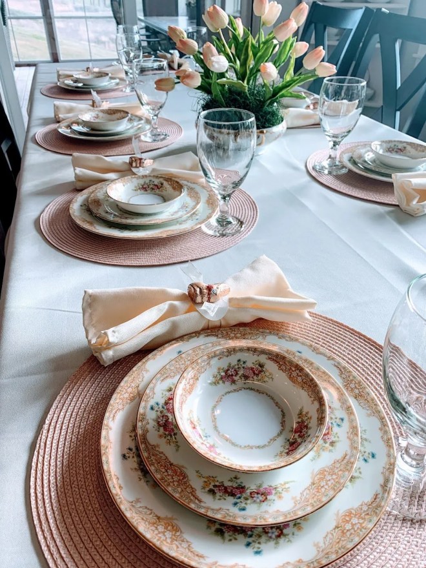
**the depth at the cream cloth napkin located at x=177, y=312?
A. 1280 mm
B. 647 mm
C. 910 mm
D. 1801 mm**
C

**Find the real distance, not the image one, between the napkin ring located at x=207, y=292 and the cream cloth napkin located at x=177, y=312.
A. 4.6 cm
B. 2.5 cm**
A

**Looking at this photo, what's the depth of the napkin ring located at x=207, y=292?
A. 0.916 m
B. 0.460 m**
A

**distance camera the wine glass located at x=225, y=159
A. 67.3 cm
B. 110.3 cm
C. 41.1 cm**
B

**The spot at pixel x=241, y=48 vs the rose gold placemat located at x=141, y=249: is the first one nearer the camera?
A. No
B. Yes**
A

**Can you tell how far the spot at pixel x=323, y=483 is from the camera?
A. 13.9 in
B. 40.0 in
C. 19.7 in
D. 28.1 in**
D

